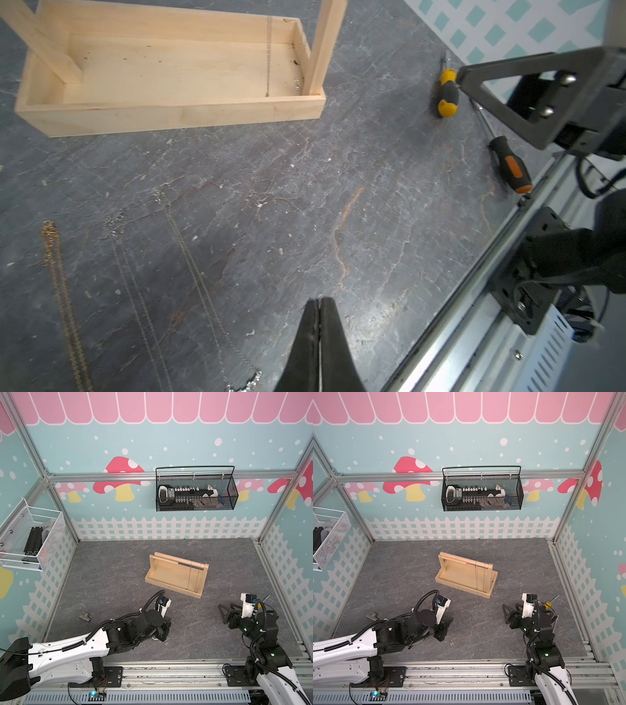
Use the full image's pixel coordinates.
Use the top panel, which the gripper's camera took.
What move do the gripper fingers need, in their own frame, to reach the yellow-handled screwdriver near (446, 95) (centimetres)?
22.7 cm right / 5.4 cm up / 34.4 cm forward
Robot, is the orange-handled screwdriver near (512, 166) under 20 cm from your finger tips?
no
